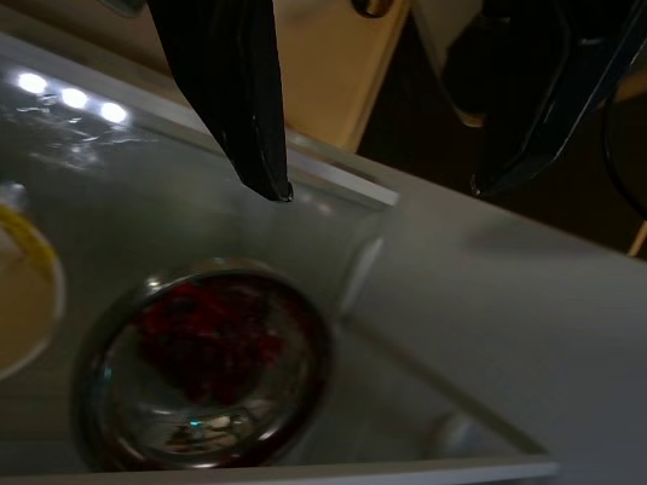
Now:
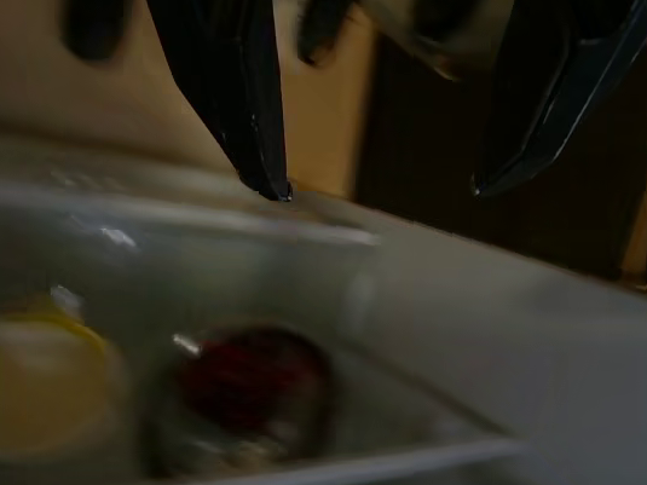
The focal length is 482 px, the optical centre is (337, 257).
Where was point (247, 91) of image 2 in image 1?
on the gripper
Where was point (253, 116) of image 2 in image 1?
on the gripper
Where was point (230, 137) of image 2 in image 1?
on the gripper
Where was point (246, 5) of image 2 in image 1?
on the gripper
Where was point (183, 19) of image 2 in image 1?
on the gripper
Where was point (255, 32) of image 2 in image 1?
on the gripper
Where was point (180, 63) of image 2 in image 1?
on the gripper
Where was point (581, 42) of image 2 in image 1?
on the gripper
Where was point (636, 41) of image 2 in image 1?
on the gripper
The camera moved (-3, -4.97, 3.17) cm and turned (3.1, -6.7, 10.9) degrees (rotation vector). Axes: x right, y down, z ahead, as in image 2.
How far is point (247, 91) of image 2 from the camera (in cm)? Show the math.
In image 1: it moves with the camera, so can't triangulate
Depth ≈ 7.7 cm
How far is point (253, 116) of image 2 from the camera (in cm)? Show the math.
In image 1: it moves with the camera, so can't triangulate
Depth ≈ 8.1 cm
